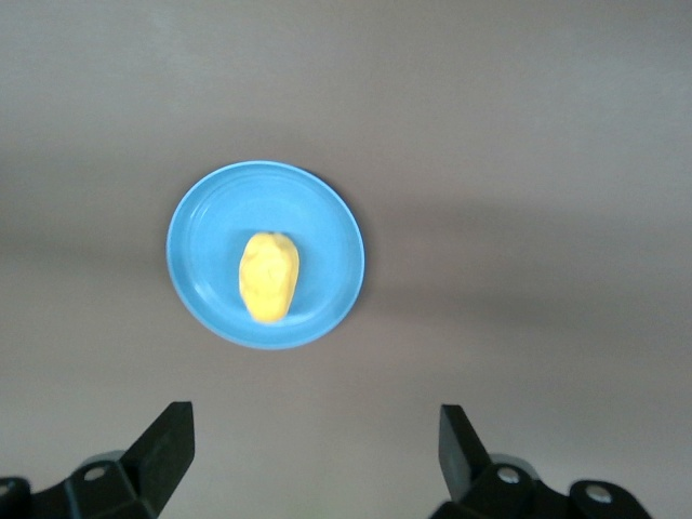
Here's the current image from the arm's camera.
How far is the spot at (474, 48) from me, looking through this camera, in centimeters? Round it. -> 37 centimeters
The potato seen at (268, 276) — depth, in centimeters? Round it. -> 39 centimeters
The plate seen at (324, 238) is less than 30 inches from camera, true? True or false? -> true
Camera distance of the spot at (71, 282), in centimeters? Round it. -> 45 centimeters
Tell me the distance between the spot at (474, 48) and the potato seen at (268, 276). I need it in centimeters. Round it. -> 28 centimeters
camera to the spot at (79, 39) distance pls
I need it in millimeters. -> 375 millimeters
